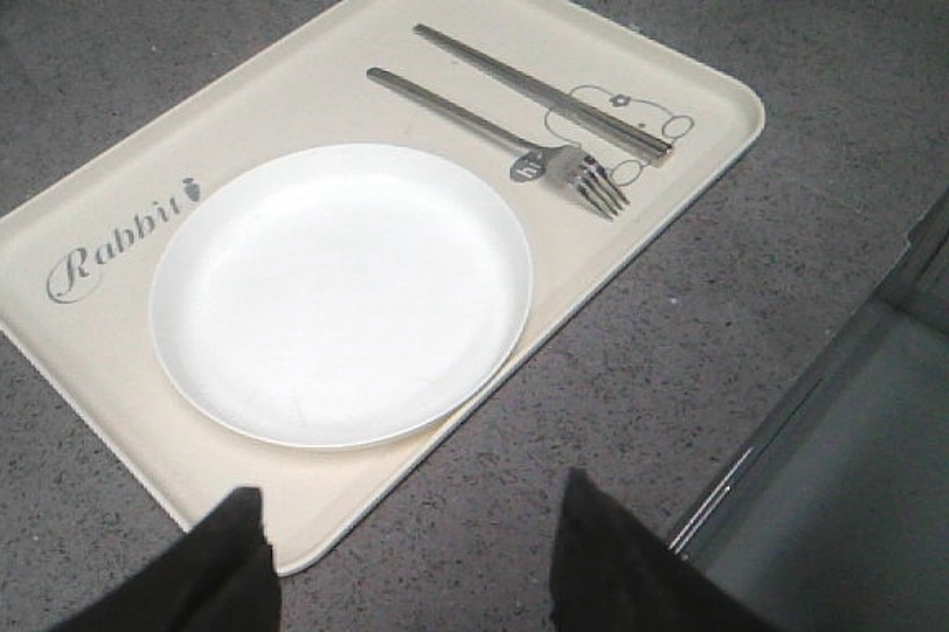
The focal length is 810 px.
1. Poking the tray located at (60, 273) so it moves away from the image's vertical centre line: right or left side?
Right.
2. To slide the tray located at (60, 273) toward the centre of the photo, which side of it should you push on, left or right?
Left.
